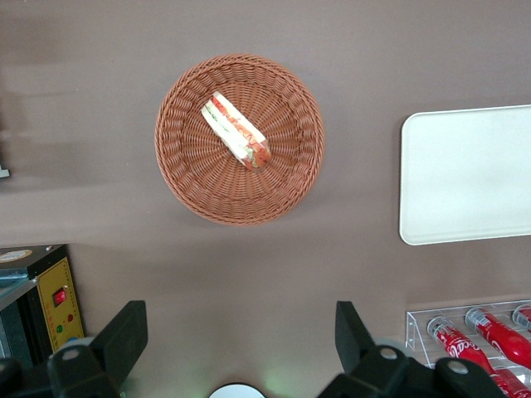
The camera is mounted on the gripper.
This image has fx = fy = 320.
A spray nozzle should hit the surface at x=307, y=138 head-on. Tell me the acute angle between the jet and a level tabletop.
34 degrees
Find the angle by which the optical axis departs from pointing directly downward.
12 degrees
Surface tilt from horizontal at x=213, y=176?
4 degrees
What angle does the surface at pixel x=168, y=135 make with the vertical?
28 degrees
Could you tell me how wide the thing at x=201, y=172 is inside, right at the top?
27.3 cm
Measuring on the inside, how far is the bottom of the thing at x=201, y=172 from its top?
4.8 cm
